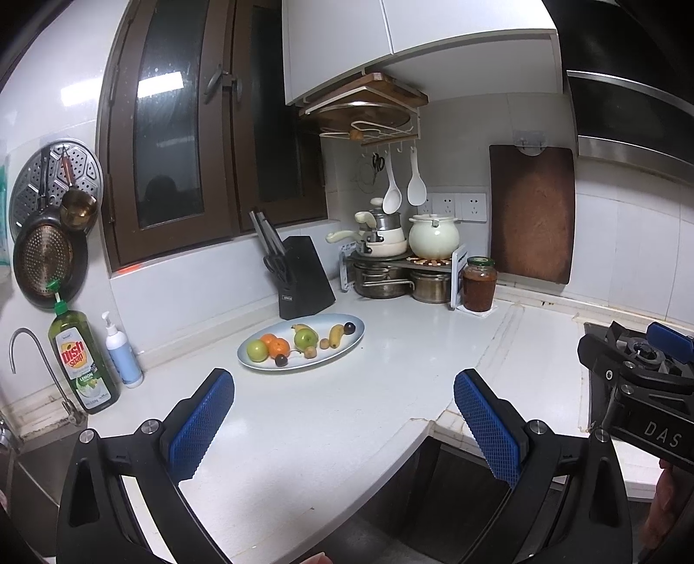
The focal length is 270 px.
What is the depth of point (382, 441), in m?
0.34
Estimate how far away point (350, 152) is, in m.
0.89
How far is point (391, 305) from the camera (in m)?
0.81
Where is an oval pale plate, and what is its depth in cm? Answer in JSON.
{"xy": [321, 322], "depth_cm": 71.2}
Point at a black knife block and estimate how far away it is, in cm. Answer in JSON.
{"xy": [307, 294], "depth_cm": 75.3}
